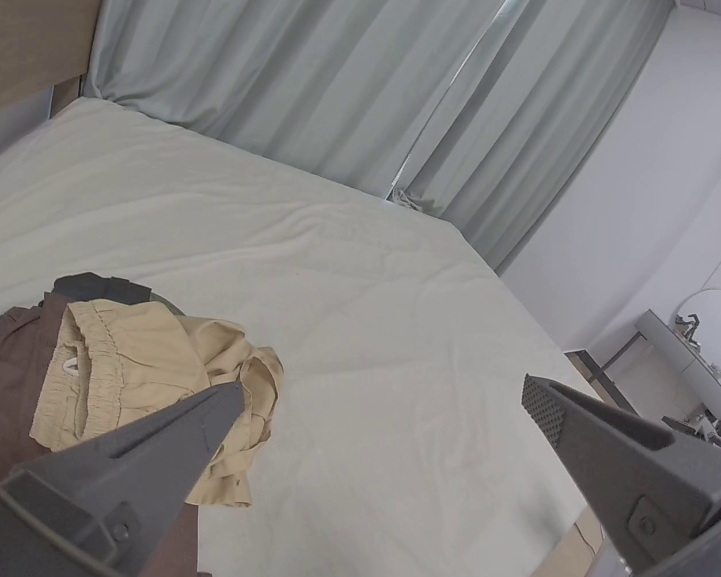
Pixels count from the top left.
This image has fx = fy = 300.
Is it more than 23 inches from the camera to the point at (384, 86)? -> yes
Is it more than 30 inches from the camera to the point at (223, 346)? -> no
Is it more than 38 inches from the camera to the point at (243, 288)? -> no
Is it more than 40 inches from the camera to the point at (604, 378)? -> yes
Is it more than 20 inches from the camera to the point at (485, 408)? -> yes
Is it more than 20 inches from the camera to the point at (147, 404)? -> no
